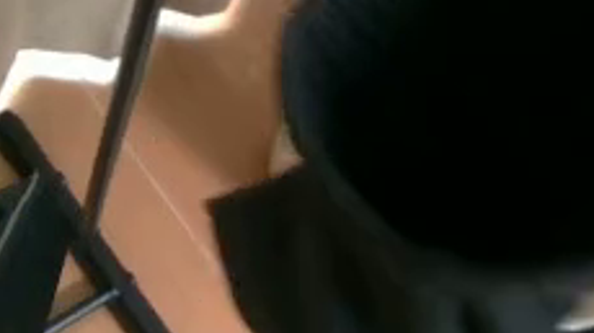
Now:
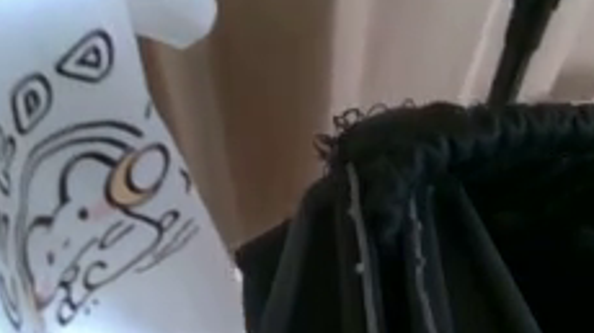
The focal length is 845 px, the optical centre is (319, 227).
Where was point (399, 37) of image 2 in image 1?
out of view
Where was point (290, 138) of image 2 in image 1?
out of view
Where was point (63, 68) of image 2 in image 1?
out of view
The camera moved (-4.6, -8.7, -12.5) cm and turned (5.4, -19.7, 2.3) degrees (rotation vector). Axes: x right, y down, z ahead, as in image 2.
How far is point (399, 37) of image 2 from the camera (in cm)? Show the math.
Match in image 1: out of view, so can't triangulate
Depth ≈ 101.4 cm
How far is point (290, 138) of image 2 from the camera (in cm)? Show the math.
Match in image 1: out of view, so can't triangulate
Depth ≈ 99.7 cm
